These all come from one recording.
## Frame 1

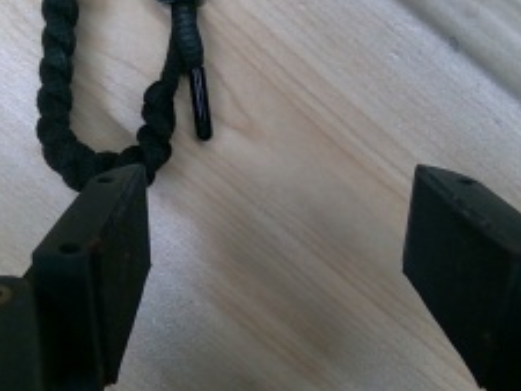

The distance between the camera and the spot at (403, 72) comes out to 126 mm.
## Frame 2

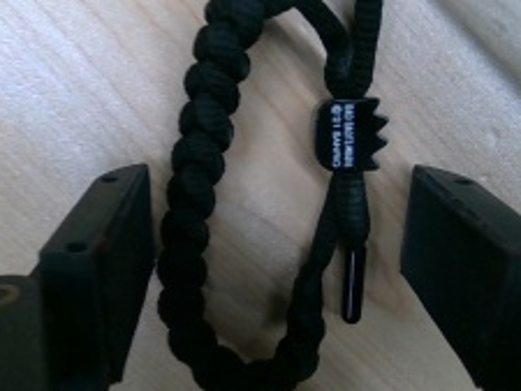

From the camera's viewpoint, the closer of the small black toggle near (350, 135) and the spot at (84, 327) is the spot at (84, 327).
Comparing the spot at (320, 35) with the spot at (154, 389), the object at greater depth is the spot at (154, 389).
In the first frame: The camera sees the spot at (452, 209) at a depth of 83 mm.
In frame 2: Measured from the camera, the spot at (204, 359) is 88 mm away.
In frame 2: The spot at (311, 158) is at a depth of 105 mm.
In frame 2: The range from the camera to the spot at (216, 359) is 89 mm.
